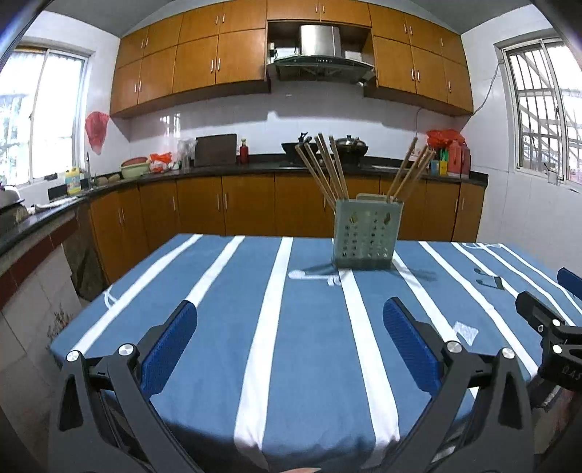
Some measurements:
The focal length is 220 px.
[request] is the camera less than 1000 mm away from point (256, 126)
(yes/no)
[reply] No.
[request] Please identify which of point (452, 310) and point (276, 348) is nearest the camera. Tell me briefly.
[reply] point (276, 348)
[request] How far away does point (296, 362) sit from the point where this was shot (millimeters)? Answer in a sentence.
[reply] It's 231 mm away.
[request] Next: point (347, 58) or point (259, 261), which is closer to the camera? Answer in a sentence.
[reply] It looks like point (259, 261) is nearer.
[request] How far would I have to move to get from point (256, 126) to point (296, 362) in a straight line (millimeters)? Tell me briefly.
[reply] Somewhere around 2042 mm.
